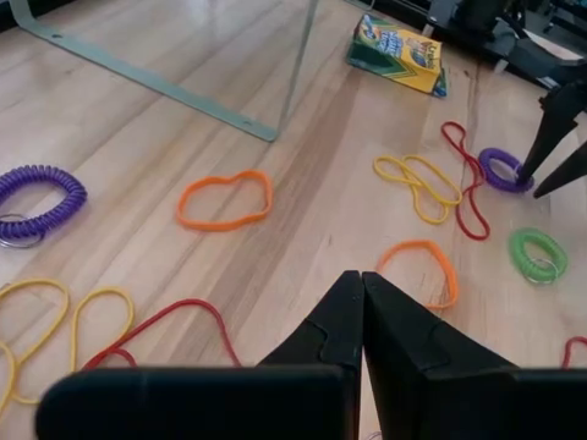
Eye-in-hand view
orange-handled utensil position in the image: No orange-handled utensil in this image
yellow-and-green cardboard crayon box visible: Yes
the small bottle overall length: Small bottle not found
